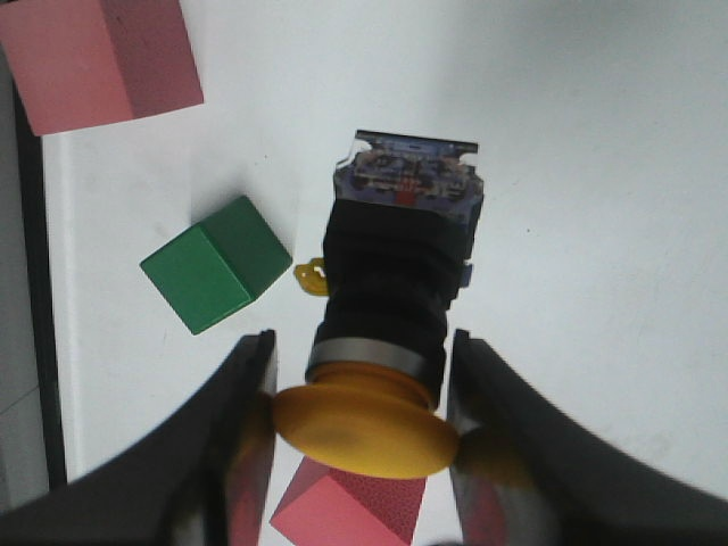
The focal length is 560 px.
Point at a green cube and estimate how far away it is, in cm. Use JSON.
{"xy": [216, 267], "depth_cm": 26.7}
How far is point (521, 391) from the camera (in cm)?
8.8
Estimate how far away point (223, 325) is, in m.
0.34
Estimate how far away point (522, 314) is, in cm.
28.1
